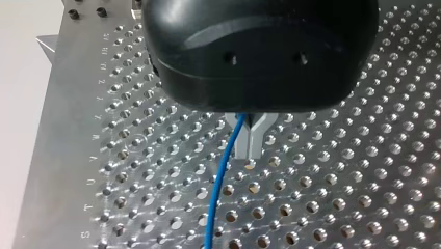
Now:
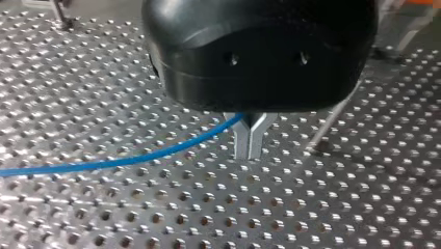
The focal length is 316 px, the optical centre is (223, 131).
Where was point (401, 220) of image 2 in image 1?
out of view
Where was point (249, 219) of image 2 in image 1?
out of view
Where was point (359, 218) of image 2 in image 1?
out of view
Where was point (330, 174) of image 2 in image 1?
out of view
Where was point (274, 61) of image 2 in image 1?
on the gripper
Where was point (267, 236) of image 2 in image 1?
out of view
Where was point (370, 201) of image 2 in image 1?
out of view
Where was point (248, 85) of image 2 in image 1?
on the gripper
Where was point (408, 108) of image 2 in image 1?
out of view
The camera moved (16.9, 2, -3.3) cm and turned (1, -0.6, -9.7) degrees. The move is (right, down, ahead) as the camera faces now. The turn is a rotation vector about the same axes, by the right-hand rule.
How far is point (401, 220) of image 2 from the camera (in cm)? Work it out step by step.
In image 1: out of view, so can't triangulate
Depth by eye ≈ 27.9 cm
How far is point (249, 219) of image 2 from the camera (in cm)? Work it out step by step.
In image 1: out of view, so can't triangulate
Depth by eye ≈ 26.5 cm
